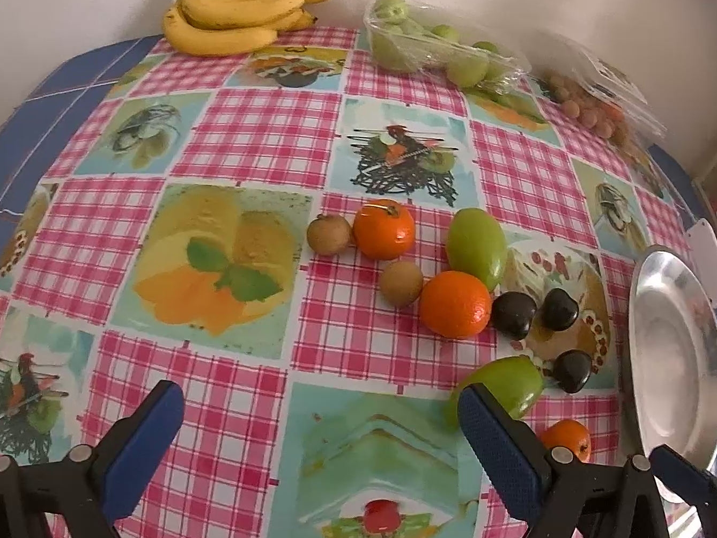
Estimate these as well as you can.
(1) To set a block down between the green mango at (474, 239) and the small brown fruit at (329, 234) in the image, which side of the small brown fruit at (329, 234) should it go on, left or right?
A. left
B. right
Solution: B
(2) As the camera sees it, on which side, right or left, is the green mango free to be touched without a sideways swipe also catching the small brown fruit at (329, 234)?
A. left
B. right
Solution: B
